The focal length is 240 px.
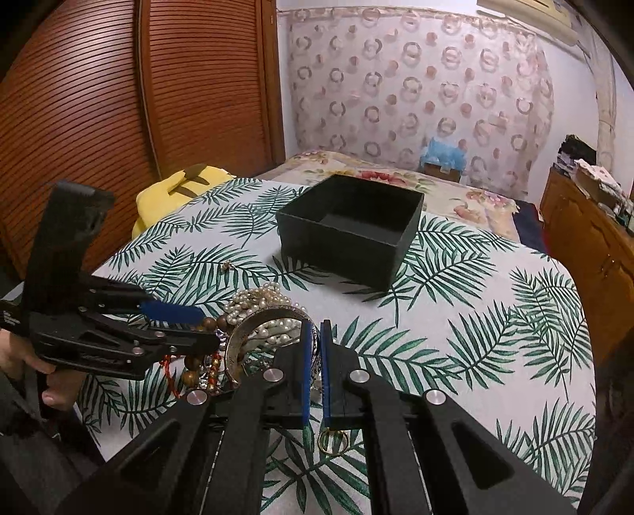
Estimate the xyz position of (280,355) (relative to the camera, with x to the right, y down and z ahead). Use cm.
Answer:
(-1.4, 3.4, 9.1)

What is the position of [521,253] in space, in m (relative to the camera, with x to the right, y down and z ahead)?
(0.296, -0.020, 0.259)

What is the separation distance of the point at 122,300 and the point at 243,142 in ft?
3.94

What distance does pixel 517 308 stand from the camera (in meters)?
0.20

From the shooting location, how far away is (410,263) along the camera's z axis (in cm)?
26.1

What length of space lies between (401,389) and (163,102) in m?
1.08

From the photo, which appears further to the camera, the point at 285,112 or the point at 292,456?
the point at 285,112

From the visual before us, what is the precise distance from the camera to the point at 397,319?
20.7 cm

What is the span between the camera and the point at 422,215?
33.5 cm

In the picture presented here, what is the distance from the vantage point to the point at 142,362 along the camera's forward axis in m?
0.10

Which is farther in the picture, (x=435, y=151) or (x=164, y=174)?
(x=435, y=151)

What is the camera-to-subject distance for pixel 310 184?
1121 mm

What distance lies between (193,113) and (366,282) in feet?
3.38

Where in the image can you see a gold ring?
(333, 439)

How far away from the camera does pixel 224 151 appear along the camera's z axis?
102.9cm

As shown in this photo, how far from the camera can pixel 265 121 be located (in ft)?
3.95

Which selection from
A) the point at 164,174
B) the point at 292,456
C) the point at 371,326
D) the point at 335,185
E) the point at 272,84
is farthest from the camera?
the point at 272,84

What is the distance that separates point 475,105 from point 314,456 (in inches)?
86.52
